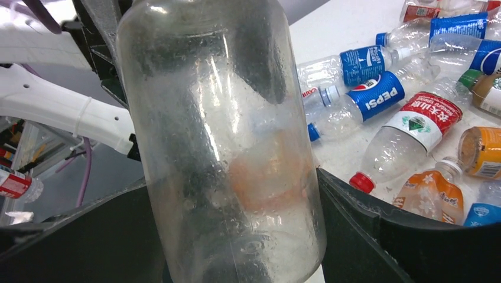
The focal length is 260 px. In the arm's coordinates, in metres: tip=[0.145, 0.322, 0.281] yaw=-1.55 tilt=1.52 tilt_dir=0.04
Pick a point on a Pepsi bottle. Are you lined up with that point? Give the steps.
Pepsi bottle: at (378, 100)
Going straight down, the gripper lands at: (243, 172)
Gap right in the picture: about 0.139 m
Gap up in the picture: about 0.227 m
Picture right, in the arm's axes = (cos(yaw), sin(yaw)) = (cos(-1.55), sin(-1.55)) = (0.021, -1.000)
Picture up, in the arm's axes = (-sin(yaw), cos(yaw)) = (1.000, 0.021)
Move = gap right * picture right + gap up * picture up = 0.139 * (0.021, -1.000) + 0.227 * (1.000, 0.021) = (0.230, -0.134) m
Goal = tip + move = (0.145, 0.322) + (0.230, -0.134) = (0.375, 0.188) m
Distance to move = sqrt(0.230^2 + (-0.134)^2) = 0.266 m
Lined up (within 0.02 m)? 0.266 >= 0.02, so no
